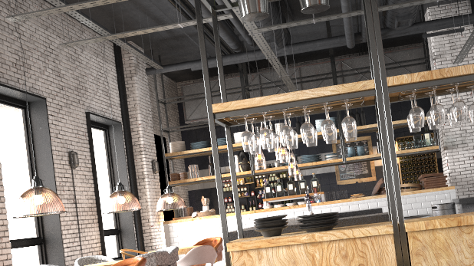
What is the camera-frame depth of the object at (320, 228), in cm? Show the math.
Edges: (299, 226), (336, 225)
Actual size across the view ≈ 27.3 cm
Apparent size = sqrt((336 - 299)^2 + (226 - 225)^2) = 37 px
Focal length ≈ 680 px
Depth = focal length * actual size / apparent size = 680 * 27.3 / 37 = 501.7 cm
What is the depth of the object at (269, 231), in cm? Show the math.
Edges: (256, 229), (285, 226)
Actual size across the view ≈ 21.0 cm
Apparent size = sqrt((285 - 256)^2 + (229 - 226)^2) = 29 px
Depth = focal length * actual size / apparent size = 680 * 21.0 / 29 = 492.4 cm
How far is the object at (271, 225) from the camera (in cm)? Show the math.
Edges: (254, 226), (287, 224)
Actual size across the view ≈ 24.4 cm
Apparent size = sqrt((287 - 254)^2 + (226 - 224)^2) = 33 px
Depth = focal length * actual size / apparent size = 680 * 24.4 / 33 = 502.8 cm
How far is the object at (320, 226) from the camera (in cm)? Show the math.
Edges: (298, 227), (337, 226)
Actual size across the view ≈ 28.3 cm
Apparent size = sqrt((337 - 298)^2 + (227 - 226)^2) = 39 px
Depth = focal length * actual size / apparent size = 680 * 28.3 / 39 = 493.4 cm
